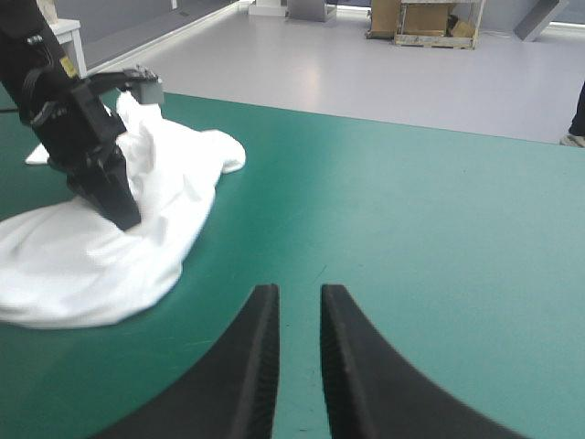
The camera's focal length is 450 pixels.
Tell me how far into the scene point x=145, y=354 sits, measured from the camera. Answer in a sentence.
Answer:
Its depth is about 35.7 cm.
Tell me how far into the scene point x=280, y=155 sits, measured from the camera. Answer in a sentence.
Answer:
Its depth is about 66.2 cm.
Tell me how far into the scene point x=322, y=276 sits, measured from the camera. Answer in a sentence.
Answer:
Its depth is about 44.0 cm.
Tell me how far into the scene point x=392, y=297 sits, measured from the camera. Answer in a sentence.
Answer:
Its depth is about 41.9 cm.
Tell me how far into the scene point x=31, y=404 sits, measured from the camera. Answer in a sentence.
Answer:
Its depth is about 31.8 cm.
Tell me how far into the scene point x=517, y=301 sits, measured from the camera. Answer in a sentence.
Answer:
Its depth is about 42.1 cm.
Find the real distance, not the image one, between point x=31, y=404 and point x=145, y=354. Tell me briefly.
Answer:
Around 8.1 cm.
